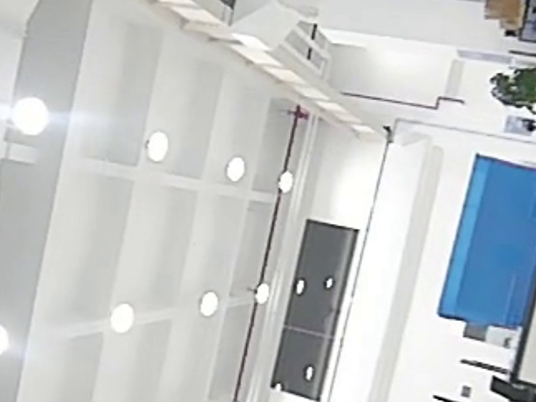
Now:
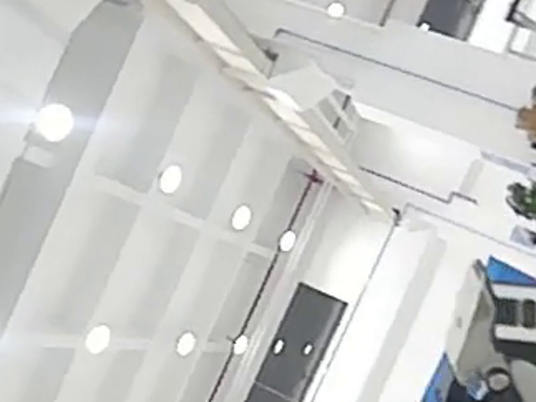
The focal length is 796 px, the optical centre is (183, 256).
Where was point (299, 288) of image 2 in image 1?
[308, 225]
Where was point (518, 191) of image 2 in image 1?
[502, 82]
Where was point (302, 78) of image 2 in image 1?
[265, 17]
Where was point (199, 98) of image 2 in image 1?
[168, 60]
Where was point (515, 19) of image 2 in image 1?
out of view
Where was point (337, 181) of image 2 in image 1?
[322, 112]
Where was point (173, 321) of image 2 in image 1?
[191, 284]
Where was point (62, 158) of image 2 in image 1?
[45, 150]
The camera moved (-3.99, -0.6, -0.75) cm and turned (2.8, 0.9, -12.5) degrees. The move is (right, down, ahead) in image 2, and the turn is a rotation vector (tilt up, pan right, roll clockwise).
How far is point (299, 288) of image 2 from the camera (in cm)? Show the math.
Same point in image 1: (308, 225)
Lens distortion: small
Without the rotation = (308, 225) rotated by (-2.8, -0.9, 12.5) degrees = (295, 290)
Disparity in x = 295 − 299 = -4 px, too small to triangulate
Estimated depth ≈ 700.3 cm
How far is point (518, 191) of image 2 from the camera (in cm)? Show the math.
Same point in image 1: (502, 82)
Lens distortion: small
Without the rotation = (502, 82) rotated by (-2.8, -0.9, 12.5) degrees = (511, 194)
Disparity in x = 511 − 518 = -7 px, too small to triangulate
Estimated depth ≈ 633.6 cm
